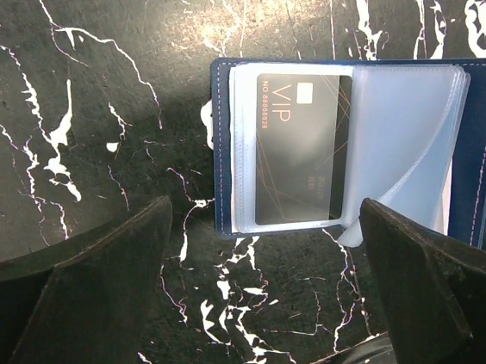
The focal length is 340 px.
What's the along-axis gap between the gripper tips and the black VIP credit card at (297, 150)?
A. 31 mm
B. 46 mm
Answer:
B
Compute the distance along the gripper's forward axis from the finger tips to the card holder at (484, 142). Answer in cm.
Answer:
1.7 cm.
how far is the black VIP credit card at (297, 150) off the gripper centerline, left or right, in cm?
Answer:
Right 1.7 cm.
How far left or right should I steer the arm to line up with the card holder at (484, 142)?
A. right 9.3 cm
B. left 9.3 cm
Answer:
A
